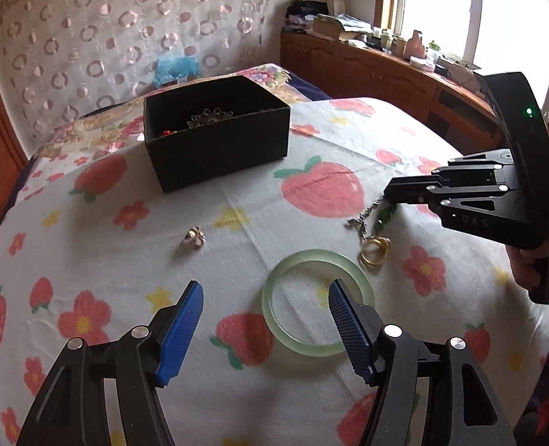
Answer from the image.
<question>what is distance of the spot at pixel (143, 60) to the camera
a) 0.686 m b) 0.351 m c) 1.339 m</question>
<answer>c</answer>
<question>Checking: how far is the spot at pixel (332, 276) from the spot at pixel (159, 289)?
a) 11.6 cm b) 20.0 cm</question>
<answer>a</answer>
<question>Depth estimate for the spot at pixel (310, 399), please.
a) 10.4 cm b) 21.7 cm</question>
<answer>a</answer>
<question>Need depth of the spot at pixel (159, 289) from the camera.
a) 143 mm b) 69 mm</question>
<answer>a</answer>
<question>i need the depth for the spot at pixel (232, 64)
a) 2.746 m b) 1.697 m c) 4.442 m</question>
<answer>b</answer>
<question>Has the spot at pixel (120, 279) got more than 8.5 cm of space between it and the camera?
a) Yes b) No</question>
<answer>a</answer>
